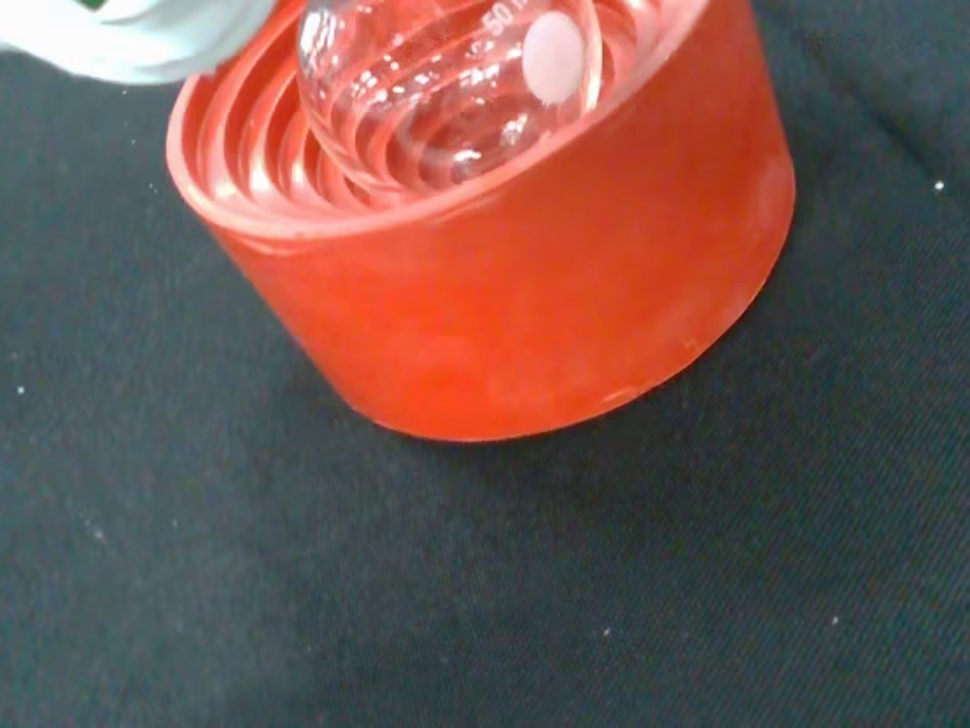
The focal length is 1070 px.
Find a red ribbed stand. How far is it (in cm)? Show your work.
Position in the image: (506, 303)
Endpoints: (260, 289), (759, 42)
Span in pixels = √((759 - 260)² + (289 - 42)²) = 557 px
Real span ≈ 8.3 cm
Distance from the camera = focal length · real span / span in pixels = 1070 · 8.3 / 557 = 15.9 cm
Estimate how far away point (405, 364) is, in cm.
16.1
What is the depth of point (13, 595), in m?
0.197
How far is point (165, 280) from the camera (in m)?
0.240
